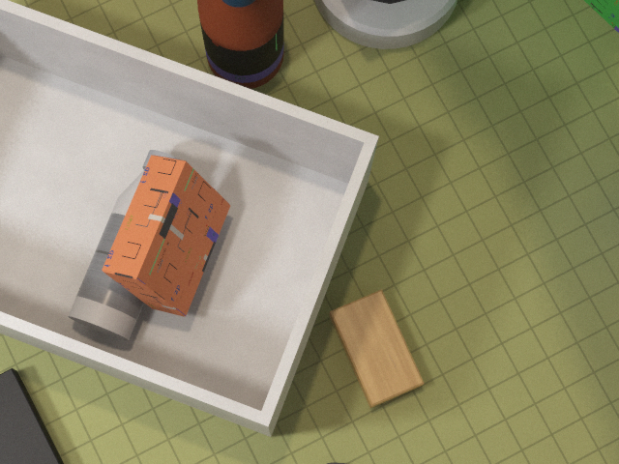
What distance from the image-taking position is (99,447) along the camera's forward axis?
92.5 cm

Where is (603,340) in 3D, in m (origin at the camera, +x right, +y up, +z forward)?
(0.212, -0.079, 0.946)

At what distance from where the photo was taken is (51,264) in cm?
94.9

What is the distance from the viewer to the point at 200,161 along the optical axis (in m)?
0.966

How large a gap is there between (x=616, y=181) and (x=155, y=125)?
344 millimetres

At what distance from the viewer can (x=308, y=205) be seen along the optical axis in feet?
3.152

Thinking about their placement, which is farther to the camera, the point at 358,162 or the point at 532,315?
the point at 532,315

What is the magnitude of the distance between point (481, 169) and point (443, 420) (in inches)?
7.36

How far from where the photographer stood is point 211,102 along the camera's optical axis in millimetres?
894

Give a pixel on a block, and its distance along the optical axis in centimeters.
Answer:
(375, 348), 92.2 centimeters

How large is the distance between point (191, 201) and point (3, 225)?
0.518ft

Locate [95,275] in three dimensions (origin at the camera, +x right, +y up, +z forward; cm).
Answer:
(-14.8, -3.0, 90.5)

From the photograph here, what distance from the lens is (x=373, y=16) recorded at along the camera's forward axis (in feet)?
3.143

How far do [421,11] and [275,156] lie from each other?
151 millimetres

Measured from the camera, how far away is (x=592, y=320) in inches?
37.37

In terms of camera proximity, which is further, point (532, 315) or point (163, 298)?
point (532, 315)

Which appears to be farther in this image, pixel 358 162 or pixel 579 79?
pixel 579 79

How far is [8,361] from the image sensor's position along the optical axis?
93.7cm
